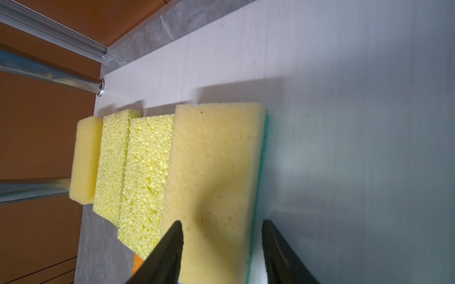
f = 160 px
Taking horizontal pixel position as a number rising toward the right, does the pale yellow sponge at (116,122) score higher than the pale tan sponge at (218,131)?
no

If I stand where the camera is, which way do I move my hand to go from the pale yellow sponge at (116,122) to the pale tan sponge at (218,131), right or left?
right

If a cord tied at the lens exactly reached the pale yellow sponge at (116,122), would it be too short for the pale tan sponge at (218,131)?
no

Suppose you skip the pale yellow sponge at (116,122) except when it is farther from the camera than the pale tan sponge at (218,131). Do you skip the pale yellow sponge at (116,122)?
no

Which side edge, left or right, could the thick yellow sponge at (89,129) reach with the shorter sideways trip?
left

